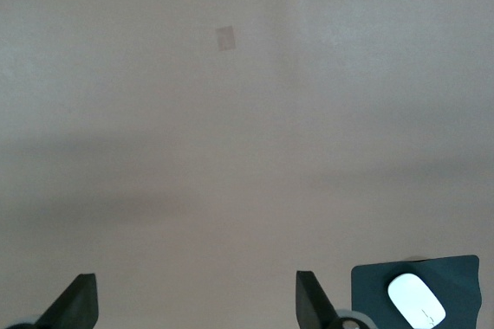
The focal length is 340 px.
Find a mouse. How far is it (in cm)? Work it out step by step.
Pixel: (410, 294)
Opposite edges: (401, 313), (430, 290)
Size in the image = √((430 − 401)² + (313 − 290)²) = 37 px
True size ≈ 5.6 cm
Distance from the camera = focal length × true size ÷ size in the image = 340 × 5.6 ÷ 37 = 51.5 cm
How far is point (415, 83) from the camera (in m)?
0.469
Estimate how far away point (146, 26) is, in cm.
44.4
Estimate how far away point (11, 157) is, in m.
0.473
